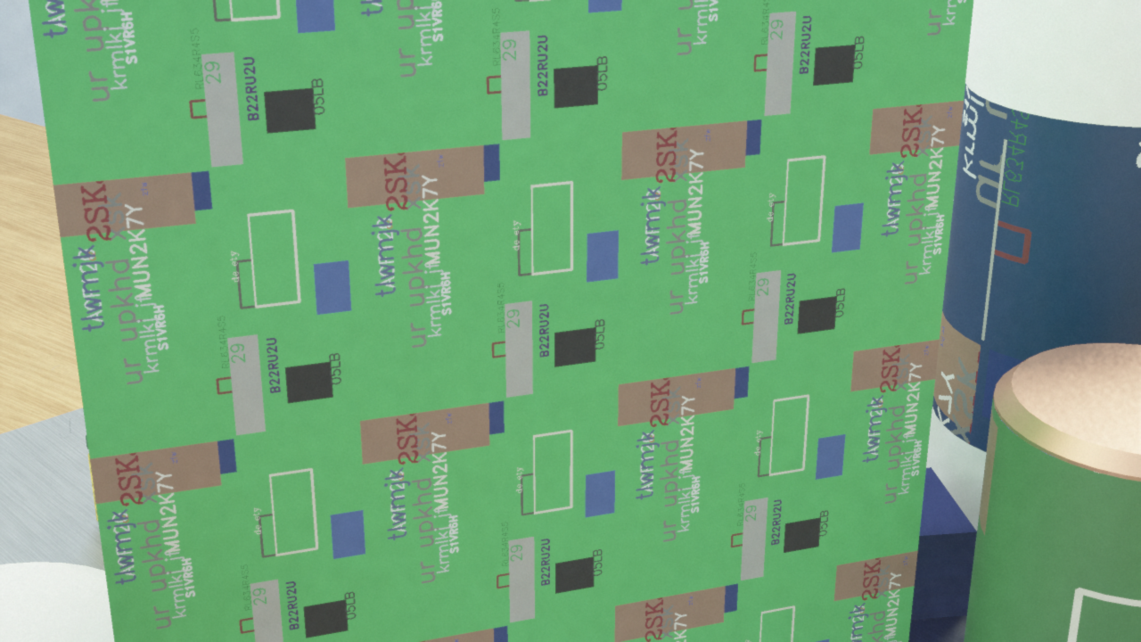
(1) Which is the far one, the point at (x=14, y=205) or the point at (x=457, y=170)?
1: the point at (x=457, y=170)
2: the point at (x=14, y=205)
Solution: 2
(2) Order the point at (x=925, y=561) and the point at (x=235, y=476) by distance to the camera: which is closest?
1: the point at (x=925, y=561)
2: the point at (x=235, y=476)
Solution: 2
(3) Quick one: depth of the point at (x=872, y=493)?
1: 414 millimeters
2: 1824 millimeters
3: 3826 millimeters
4: 869 millimeters
Solution: 1
